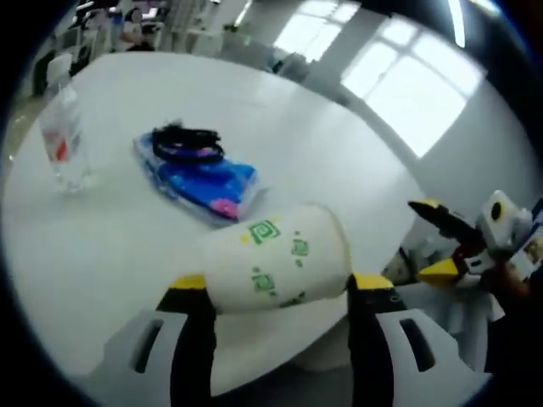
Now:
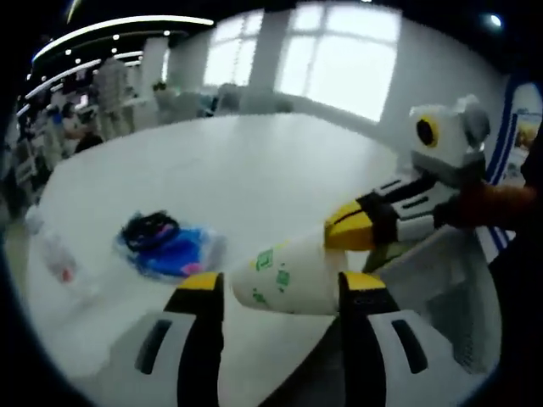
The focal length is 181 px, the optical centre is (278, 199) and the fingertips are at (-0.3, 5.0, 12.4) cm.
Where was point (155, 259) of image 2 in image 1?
[182, 177]
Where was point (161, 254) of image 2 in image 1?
[192, 175]
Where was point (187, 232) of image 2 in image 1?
[233, 165]
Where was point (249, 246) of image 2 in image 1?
[288, 203]
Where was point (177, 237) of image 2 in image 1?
[220, 166]
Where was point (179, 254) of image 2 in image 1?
[215, 185]
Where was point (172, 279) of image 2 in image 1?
[194, 208]
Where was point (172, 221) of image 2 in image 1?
[218, 147]
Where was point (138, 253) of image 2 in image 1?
[165, 161]
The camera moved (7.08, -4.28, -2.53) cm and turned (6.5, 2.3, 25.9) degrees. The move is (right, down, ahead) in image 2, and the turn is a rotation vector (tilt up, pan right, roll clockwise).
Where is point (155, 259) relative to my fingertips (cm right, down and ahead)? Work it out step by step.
In image 1: (182, 177)
Lens distortion: too large to triangulate
Depth ≈ 23.2 cm
Right of the camera ≈ -19.9 cm
Down from the camera ≈ 9.6 cm
From the fingertips = (right, down, depth) − fingertips = (-19.9, 9.6, 23.2) − (-0.3, 5.0, 12.4) = (-19.6, 4.6, 10.8) cm
Between the fingers? no
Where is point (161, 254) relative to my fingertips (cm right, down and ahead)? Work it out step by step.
In image 1: (192, 175)
Lens distortion: too large to triangulate
Depth ≈ 24.0 cm
Right of the camera ≈ -19.1 cm
Down from the camera ≈ 9.0 cm
From the fingertips = (right, down, depth) − fingertips = (-19.1, 9.0, 24.0) − (-0.3, 5.0, 12.4) = (-18.8, 4.0, 11.6) cm
Between the fingers? no
